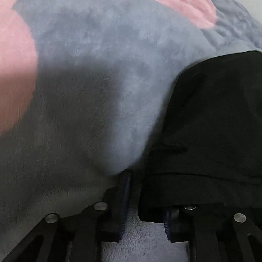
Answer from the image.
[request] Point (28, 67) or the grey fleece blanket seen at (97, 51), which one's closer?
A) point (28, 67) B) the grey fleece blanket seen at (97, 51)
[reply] A)
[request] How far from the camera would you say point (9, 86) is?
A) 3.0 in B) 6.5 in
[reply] A)
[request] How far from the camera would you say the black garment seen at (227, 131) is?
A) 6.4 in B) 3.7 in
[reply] B)
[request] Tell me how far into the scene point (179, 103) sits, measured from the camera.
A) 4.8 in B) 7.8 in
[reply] A)
